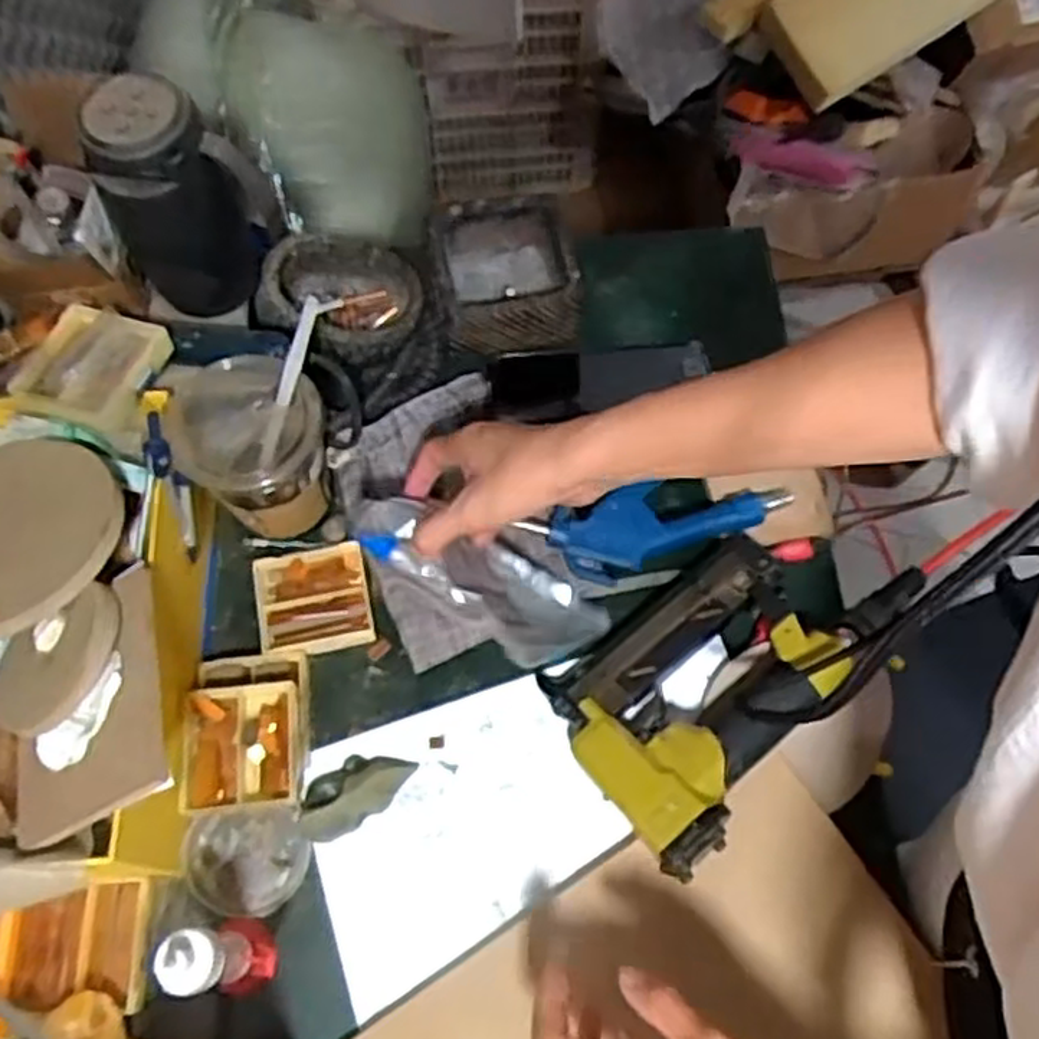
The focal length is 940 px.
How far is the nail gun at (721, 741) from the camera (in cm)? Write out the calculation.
Edges: (620, 812), (921, 570)
True size ≈ 24.5 cm
Apparent size = √((921 − 620)² + (812 − 570)²) = 386 px
Depth = focal length × true size / apparent size = 940 × 24.5 / 386 = 59.7 cm
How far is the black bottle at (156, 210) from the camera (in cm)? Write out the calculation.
Edges: (110, 76), (225, 314)
True size ≈ 16.1 cm
Apparent size = √((225 − 110)² + (314 − 76)²) = 264 px
Depth = focal length × true size / apparent size = 940 × 16.1 / 264 = 57.3 cm
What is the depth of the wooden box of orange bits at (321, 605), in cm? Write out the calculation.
Edges: (256, 612), (369, 591)
True size ≈ 7.9 cm
Apparent size = √((369 − 256)² + (612 − 591)²) = 115 px
Depth = focal length × true size / apparent size = 940 × 7.9 / 115 = 64.6 cm
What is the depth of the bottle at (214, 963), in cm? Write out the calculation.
Edges: (150, 970), (277, 949)
True size ≈ 6.9 cm
Apparent size = √((277 − 150)² + (970 − 949)²) = 129 px
Depth = focal length × true size / apparent size = 940 × 6.9 / 129 = 50.3 cm
